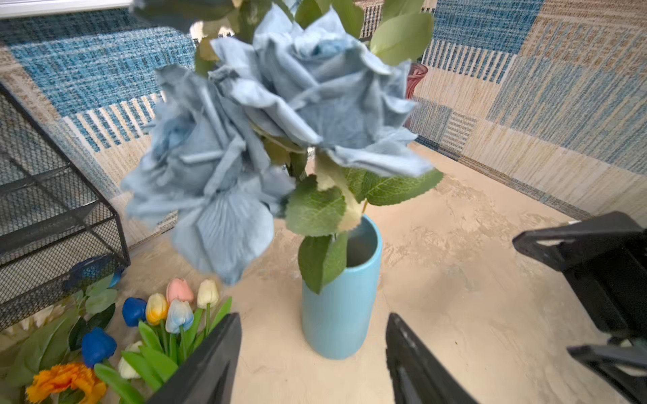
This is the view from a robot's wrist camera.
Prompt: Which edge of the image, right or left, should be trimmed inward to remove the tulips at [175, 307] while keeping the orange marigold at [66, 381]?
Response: right

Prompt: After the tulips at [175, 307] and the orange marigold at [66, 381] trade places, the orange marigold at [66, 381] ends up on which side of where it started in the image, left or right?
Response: right

